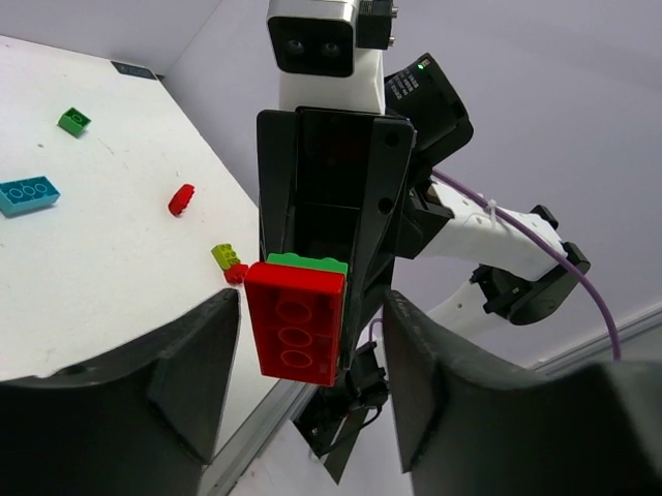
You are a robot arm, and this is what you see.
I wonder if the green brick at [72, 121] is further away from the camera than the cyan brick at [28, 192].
Yes.
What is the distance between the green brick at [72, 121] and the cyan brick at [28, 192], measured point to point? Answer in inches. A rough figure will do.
7 inches.
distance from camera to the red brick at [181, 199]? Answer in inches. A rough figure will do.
27 inches.
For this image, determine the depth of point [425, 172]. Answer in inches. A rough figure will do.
12 inches.
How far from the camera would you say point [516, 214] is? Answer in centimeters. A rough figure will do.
44 centimeters.
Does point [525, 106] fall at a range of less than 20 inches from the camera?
No.
